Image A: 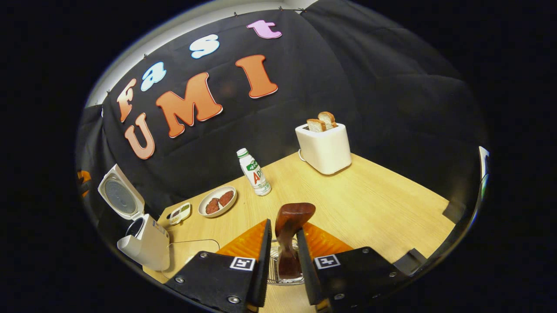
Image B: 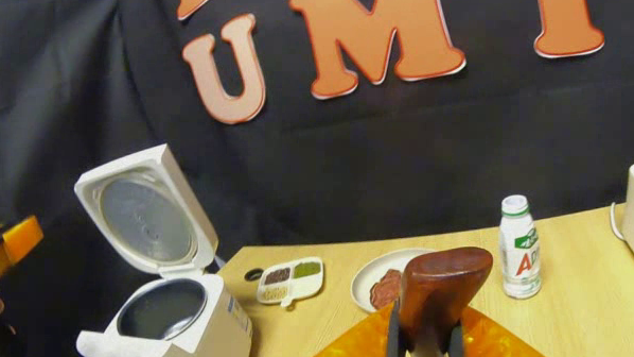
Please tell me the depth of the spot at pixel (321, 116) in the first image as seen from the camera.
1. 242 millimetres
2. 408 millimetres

2

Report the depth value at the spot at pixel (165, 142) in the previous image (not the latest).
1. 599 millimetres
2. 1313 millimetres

1

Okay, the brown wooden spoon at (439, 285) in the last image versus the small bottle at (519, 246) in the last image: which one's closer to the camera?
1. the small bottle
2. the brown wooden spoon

2

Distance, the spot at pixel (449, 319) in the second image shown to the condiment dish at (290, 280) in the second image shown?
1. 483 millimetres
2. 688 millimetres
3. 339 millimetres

2

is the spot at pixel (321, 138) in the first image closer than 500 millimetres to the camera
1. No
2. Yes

2

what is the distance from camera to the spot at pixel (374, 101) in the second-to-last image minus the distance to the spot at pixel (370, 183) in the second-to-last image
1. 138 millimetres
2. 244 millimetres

2

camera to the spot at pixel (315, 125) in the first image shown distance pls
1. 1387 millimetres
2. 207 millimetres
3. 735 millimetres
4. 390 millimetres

4

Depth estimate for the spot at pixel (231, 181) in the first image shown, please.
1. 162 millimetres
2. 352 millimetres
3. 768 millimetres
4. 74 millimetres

3

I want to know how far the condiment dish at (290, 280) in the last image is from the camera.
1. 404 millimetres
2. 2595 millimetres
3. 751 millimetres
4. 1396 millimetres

3

